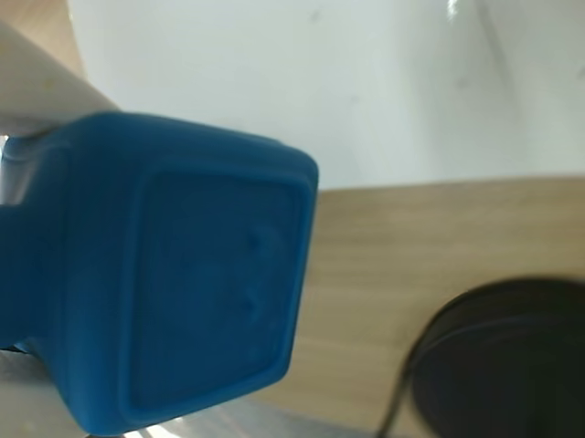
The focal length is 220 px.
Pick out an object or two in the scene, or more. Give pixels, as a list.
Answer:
- cube [174,274]

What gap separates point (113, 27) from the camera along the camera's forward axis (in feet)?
0.80
